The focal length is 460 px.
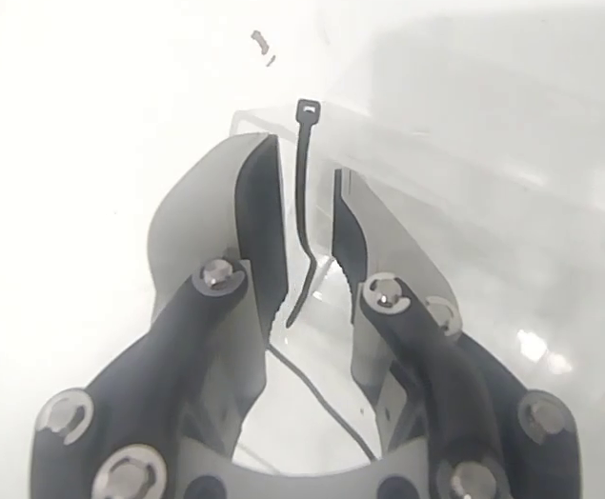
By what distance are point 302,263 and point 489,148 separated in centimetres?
7.7

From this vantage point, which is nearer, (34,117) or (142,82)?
(142,82)

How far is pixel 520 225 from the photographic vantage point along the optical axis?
0.412 ft

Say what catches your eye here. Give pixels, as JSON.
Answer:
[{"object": "zip tie", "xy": [301, 178]}]

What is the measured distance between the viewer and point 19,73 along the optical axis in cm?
20.1

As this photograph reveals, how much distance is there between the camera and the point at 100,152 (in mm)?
194

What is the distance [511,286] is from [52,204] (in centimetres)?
20.5

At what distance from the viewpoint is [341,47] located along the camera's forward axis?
0.130m

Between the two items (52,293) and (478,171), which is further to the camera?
(52,293)

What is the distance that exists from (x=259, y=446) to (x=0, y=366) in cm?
19.7

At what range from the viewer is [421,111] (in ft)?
0.416

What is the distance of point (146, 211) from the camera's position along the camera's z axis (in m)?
0.193

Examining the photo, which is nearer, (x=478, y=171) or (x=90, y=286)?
(x=478, y=171)

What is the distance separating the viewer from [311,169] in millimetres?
151

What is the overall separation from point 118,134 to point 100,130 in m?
0.011

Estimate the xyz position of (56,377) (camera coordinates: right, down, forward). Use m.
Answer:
(-0.142, 0.074, 0.274)

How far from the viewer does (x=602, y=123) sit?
0.107m

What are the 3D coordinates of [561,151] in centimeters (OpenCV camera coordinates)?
(6.7, -2.5, 11.4)
